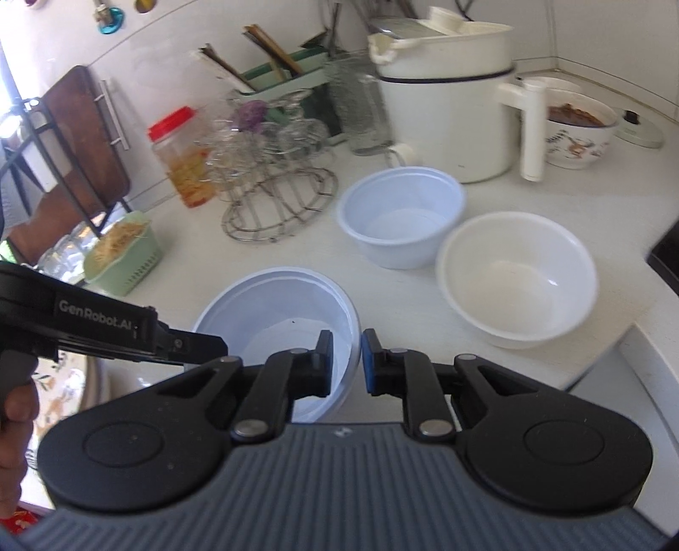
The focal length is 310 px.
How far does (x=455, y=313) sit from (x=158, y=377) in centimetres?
28.8

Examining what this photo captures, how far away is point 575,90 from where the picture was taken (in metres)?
0.362

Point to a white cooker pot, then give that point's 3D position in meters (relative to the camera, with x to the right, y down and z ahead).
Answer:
(445, 106), at (0.103, -0.155, 0.279)

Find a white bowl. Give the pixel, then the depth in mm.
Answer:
(515,275), 238 mm

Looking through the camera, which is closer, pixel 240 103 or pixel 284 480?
pixel 284 480

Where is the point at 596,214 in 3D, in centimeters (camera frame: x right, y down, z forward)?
(27.4, -4.9, 25.6)

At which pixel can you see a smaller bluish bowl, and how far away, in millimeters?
(401, 212), 338 millimeters

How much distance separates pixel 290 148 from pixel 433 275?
0.836 feet

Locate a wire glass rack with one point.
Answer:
[280,203]

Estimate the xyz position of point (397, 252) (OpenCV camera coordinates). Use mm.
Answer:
(44, -6, 256)

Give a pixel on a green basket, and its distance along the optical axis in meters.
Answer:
(126, 257), 0.350 meters

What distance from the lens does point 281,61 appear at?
422 mm

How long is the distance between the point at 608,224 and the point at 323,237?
0.319 m

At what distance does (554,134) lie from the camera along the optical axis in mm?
280

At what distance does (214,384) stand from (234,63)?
0.576m

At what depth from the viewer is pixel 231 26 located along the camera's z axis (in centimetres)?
41.6

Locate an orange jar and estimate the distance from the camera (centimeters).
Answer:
(182, 161), 46.6 centimeters

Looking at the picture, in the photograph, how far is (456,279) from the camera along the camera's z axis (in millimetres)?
225

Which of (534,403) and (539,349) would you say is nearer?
(534,403)

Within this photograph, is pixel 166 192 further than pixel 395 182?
Yes

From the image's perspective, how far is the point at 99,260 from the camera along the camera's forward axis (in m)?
0.386

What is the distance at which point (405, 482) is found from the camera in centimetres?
4.0

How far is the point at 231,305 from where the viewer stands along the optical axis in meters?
0.195
